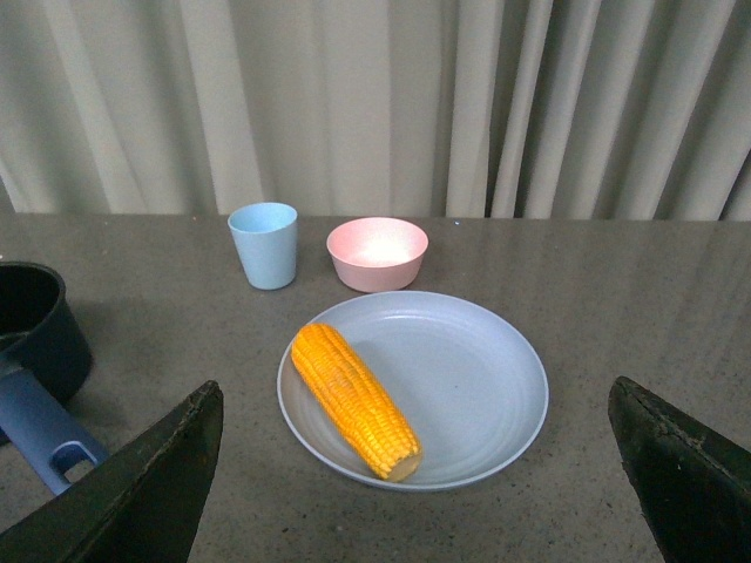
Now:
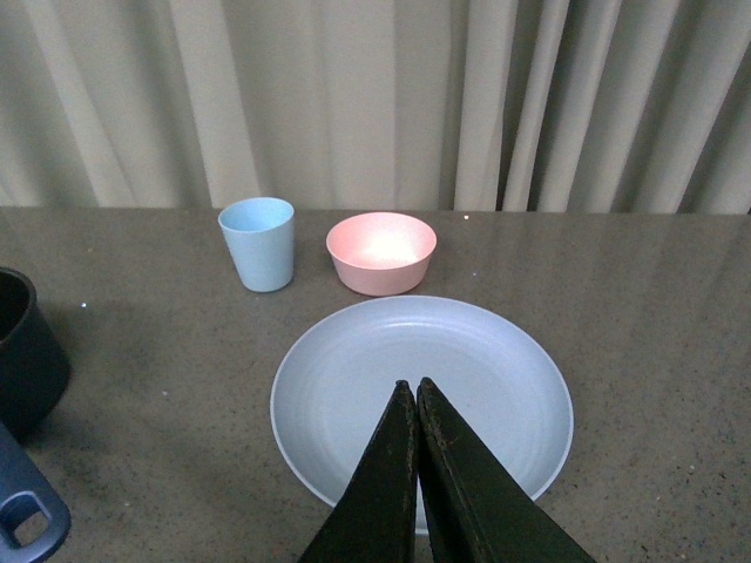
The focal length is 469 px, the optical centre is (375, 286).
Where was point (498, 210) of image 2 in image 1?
[486, 216]
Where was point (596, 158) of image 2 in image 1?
[577, 168]
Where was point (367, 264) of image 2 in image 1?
[364, 263]
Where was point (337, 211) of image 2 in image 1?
[336, 217]
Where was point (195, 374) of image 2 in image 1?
[207, 361]
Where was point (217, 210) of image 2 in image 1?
[224, 215]
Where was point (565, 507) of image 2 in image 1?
[540, 472]
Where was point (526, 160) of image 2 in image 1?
[512, 169]
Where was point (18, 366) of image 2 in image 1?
[50, 350]
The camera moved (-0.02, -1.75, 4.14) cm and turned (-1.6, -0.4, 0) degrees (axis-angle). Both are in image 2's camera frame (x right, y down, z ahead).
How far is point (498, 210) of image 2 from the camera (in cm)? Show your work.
Match in image 1: (486, 216)
Lens distortion: small
Without the rotation = (486, 216) rotated by (1.6, 0.4, 0) degrees = (490, 202)
Parallax in x = 490 - 498 = -8 px, too small to triangulate
Depth by eye ≈ 67.8 cm
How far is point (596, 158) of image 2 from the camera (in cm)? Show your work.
Match in image 1: (577, 168)
Lens distortion: small
Without the rotation = (577, 168) rotated by (1.6, 0.4, 0) degrees = (582, 154)
Parallax in x = 582 - 596 = -14 px
Pixels from centre = 582 - 375 = 207 px
Depth = (focal length · move right - pixels from centre · move ahead) / parallax = (469 · (-0.02) - 207 · 4.14) / (-14) = (-9.38 - 856.98) / (-14) = -866.36 / (-14) = 61.9 cm
